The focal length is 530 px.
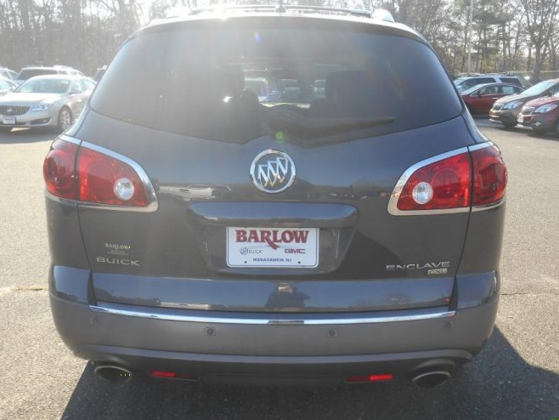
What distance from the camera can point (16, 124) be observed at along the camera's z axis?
14.6 metres

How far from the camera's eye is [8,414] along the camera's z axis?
8.54 feet

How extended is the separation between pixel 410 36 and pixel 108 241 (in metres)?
1.62

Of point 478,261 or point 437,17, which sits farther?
point 437,17

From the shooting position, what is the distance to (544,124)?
15.2m

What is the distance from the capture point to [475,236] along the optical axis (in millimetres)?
2178

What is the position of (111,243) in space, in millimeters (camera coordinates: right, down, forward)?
(-673, 135, 2163)

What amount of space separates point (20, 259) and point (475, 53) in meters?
56.5

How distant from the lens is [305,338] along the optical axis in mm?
2068

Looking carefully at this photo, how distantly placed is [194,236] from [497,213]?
1.27 m

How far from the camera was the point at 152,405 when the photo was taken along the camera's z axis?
8.85ft

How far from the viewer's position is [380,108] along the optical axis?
2196 millimetres

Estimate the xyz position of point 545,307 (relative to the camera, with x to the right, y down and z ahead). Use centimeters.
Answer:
(192, 70, 382)

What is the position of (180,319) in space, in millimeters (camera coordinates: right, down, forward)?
(-384, 423, 2088)

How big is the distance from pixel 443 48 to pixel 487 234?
46328 mm

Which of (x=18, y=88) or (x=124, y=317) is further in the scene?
(x=18, y=88)

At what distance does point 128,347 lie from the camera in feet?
7.02

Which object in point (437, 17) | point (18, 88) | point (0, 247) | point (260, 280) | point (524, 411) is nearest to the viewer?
point (260, 280)

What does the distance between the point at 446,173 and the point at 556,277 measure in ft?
9.61

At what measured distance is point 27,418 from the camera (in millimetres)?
2576

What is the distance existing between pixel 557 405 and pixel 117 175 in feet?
7.80

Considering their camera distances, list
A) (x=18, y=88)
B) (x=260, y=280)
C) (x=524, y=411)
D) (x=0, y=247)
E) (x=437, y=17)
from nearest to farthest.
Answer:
(x=260, y=280)
(x=524, y=411)
(x=0, y=247)
(x=18, y=88)
(x=437, y=17)
